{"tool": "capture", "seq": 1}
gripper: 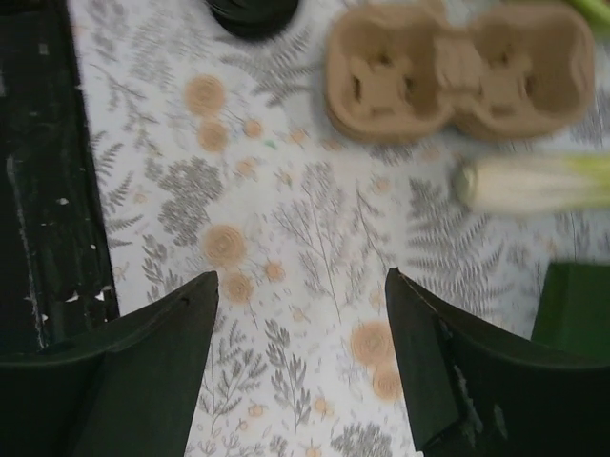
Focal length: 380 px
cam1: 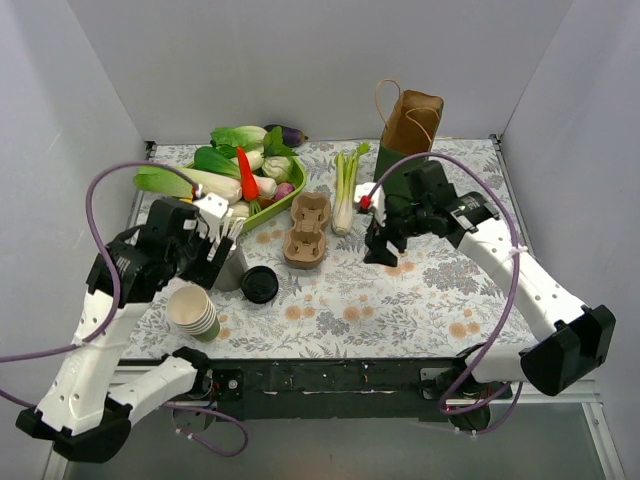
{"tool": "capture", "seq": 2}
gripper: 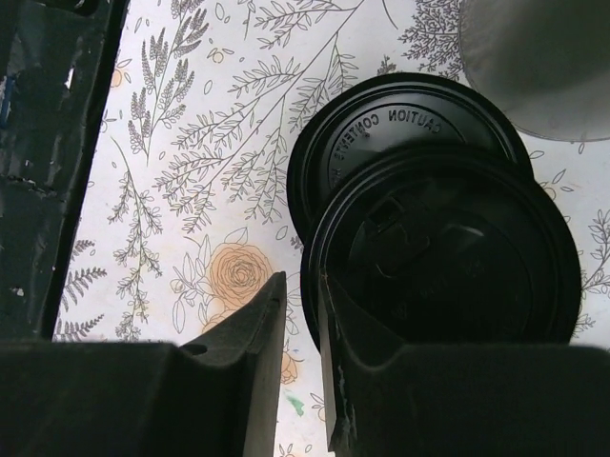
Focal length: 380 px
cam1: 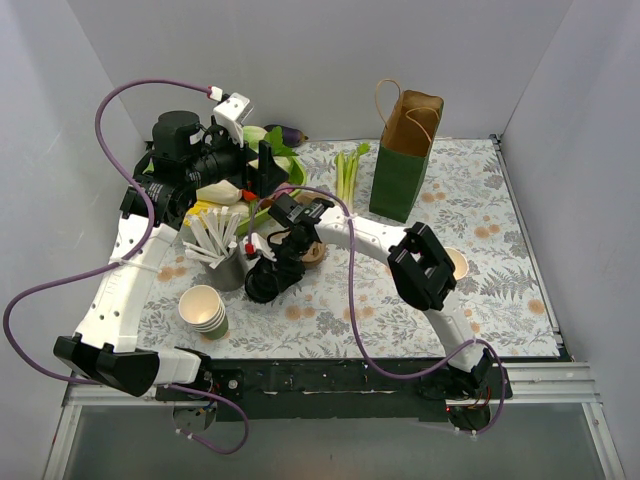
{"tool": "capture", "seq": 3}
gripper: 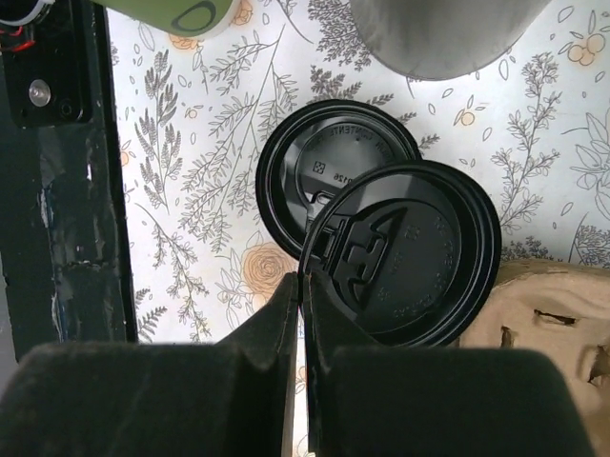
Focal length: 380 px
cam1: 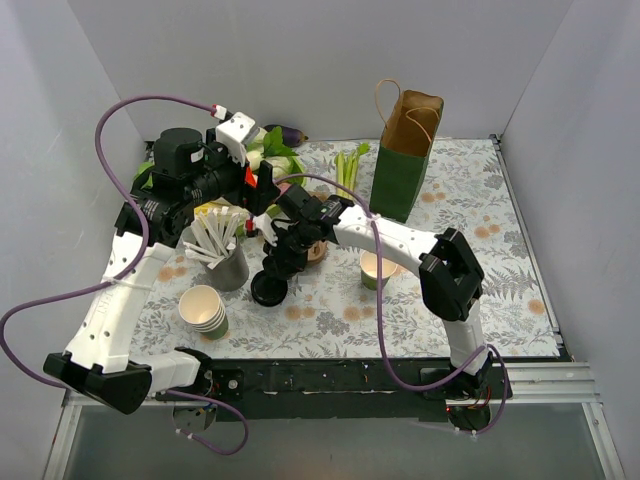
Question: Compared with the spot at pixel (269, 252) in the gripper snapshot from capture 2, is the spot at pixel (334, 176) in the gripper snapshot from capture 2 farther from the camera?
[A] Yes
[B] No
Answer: B

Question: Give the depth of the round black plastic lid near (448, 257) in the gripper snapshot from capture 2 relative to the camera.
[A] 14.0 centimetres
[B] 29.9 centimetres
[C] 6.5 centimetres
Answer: A

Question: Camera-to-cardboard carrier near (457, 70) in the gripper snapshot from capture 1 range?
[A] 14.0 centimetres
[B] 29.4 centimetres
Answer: B

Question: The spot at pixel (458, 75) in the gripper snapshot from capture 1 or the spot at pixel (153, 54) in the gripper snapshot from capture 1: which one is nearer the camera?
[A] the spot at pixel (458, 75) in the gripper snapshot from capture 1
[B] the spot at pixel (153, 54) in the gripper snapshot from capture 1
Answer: A

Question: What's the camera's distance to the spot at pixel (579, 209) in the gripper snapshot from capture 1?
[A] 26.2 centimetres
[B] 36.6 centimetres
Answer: B

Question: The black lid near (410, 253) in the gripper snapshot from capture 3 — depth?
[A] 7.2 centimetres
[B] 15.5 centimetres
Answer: B

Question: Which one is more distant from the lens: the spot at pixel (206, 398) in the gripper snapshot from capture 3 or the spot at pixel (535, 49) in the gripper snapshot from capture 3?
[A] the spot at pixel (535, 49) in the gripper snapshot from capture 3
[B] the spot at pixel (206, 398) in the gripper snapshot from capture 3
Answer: A

